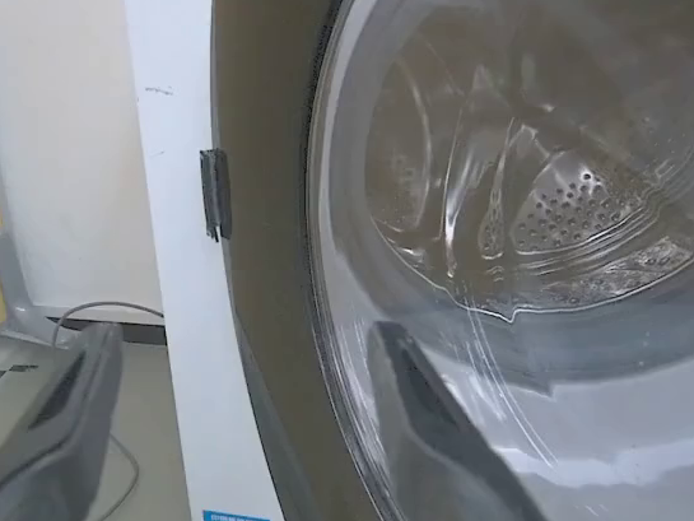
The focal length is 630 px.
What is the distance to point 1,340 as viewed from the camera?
3.479ft

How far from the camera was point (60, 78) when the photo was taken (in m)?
0.949

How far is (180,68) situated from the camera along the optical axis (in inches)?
16.18

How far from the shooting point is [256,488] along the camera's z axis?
548mm

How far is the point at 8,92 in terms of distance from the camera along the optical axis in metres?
0.967

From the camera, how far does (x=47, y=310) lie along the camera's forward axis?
3.700 ft

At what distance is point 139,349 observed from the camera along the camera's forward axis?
3.642 feet

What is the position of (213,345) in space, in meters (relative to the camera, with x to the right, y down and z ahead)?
(-0.110, 0.070, 0.491)

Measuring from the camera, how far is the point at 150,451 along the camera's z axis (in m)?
0.855

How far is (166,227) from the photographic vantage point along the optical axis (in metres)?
0.454
